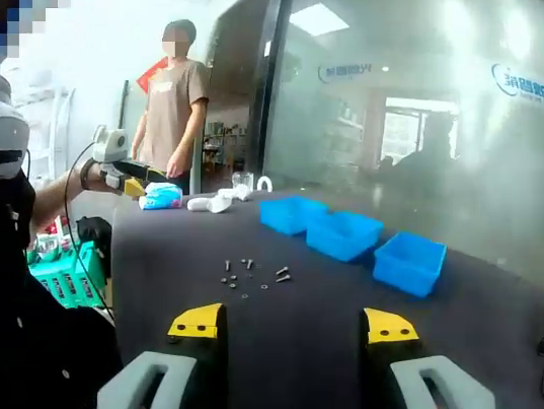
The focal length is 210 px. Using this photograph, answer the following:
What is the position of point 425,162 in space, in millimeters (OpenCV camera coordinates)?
(436, -123, 491)

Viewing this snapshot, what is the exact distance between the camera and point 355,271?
0.359 metres

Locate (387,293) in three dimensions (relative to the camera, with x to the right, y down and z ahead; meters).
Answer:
(0.183, 0.145, 0.288)

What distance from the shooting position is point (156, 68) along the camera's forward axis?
131.5 cm

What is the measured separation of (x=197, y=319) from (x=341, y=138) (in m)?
0.739

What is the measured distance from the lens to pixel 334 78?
2.238 feet

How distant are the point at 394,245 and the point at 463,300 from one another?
19.3 cm

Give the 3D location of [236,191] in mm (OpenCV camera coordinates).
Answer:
(-130, -48, 781)

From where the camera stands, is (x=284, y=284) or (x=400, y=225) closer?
(x=284, y=284)

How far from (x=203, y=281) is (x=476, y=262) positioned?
2.117ft

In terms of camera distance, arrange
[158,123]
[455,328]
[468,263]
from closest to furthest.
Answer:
[455,328] < [468,263] < [158,123]

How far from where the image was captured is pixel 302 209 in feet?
2.133

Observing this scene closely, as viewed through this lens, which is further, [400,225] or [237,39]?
[237,39]

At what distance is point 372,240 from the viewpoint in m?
0.445

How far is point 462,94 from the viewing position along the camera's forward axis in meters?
0.356

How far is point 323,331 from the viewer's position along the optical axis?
0.221 meters

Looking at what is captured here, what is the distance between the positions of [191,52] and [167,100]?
3.453ft

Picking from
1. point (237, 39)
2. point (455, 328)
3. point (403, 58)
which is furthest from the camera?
point (237, 39)

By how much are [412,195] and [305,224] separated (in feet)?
1.115

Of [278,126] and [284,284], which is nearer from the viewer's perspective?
[284,284]

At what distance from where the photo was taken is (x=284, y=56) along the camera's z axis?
866mm

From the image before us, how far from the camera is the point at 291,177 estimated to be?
93.1 centimetres

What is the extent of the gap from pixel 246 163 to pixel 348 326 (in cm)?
95.6
